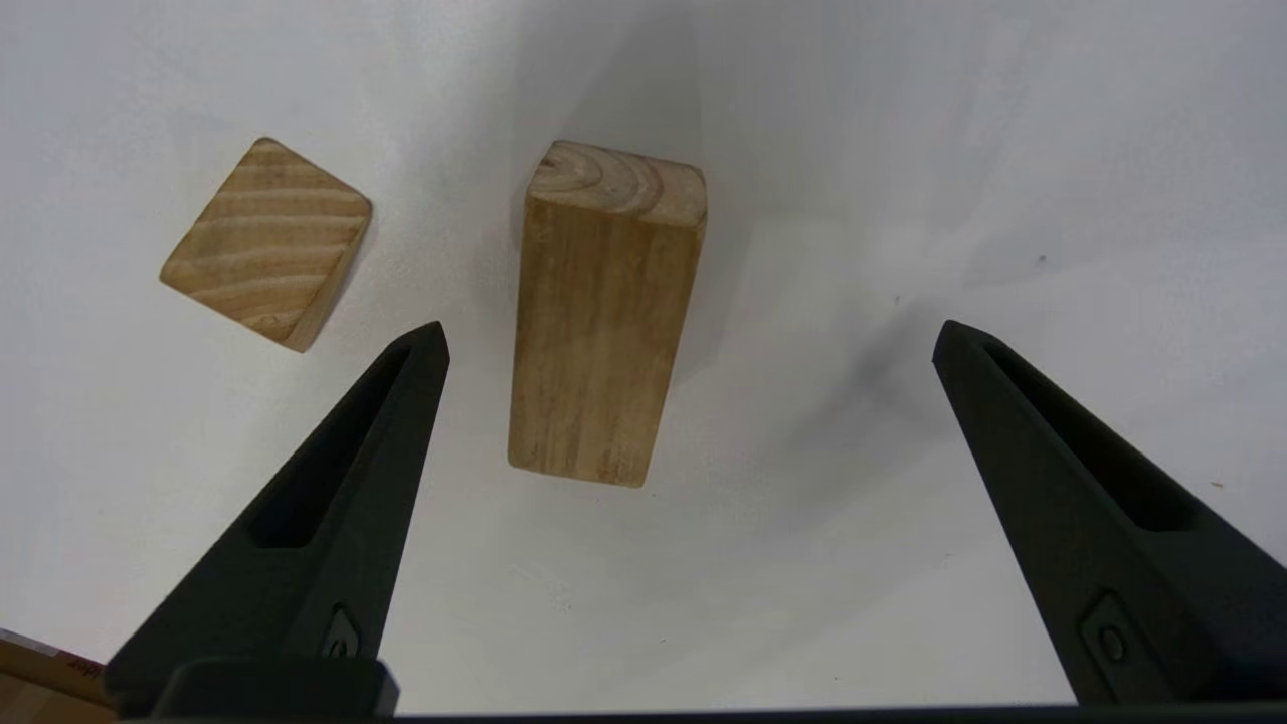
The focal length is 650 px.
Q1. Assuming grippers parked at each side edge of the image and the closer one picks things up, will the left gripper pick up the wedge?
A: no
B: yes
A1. B

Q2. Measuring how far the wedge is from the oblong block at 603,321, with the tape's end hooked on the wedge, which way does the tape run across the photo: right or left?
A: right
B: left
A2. A

